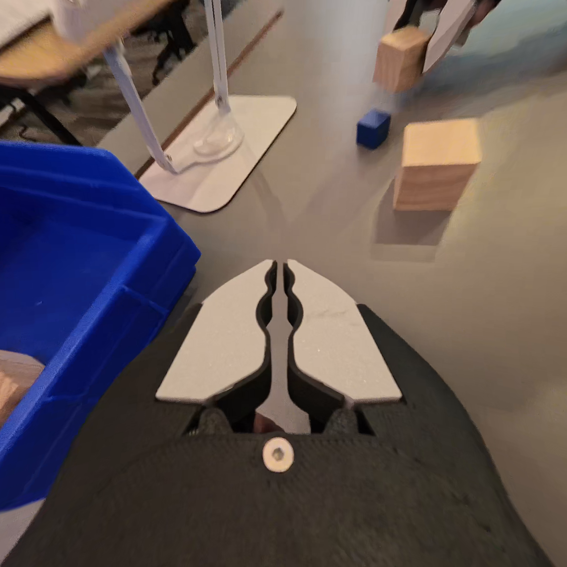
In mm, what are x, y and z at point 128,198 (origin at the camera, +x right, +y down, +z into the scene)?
(-118, -65, 187)

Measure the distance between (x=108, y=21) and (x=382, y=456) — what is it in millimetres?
301

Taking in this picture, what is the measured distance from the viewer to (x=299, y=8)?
0.52 m

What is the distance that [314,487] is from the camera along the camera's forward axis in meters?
0.04

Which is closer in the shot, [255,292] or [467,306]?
[255,292]

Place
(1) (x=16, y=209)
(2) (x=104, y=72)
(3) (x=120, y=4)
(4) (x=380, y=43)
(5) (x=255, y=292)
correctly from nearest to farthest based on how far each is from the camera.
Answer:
(5) (x=255, y=292) → (3) (x=120, y=4) → (4) (x=380, y=43) → (1) (x=16, y=209) → (2) (x=104, y=72)

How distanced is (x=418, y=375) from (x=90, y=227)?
0.35m

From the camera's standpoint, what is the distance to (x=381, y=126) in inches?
10.44

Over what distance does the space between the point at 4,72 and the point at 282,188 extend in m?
0.22

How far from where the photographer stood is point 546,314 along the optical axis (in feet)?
0.57

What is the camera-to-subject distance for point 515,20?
0.33 m

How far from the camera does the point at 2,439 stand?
13.7 cm

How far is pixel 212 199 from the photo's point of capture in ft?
0.99

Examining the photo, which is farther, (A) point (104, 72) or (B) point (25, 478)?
(A) point (104, 72)

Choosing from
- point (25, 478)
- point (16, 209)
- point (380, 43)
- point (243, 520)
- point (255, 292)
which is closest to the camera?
point (243, 520)

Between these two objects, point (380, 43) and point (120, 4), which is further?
point (380, 43)

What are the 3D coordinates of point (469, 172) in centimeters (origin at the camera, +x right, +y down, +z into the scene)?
(14.0, -8.4, 18.9)

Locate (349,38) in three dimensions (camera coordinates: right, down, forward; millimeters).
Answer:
(109, -407, 411)

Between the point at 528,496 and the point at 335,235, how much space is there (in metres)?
0.21

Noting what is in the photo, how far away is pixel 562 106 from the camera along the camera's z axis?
249mm

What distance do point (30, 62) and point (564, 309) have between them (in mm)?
395

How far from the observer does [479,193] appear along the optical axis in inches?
8.92

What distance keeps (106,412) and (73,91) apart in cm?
476.6
